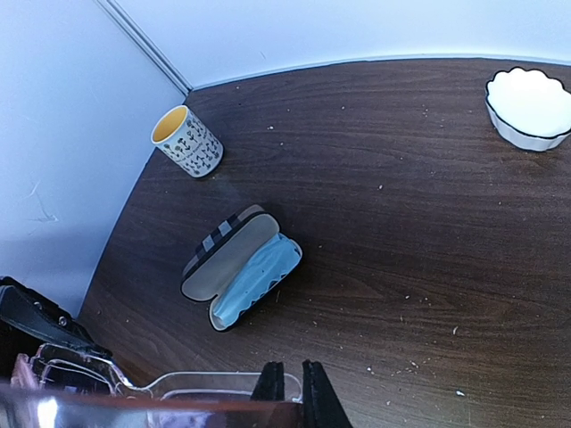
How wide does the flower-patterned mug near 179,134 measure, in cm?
Around 8.1 centimetres
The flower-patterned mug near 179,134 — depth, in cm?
Around 47.5 centimetres
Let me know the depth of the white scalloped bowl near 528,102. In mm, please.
Around 327 millimetres
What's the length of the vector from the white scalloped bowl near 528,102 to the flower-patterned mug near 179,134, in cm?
Around 55.5 centimetres
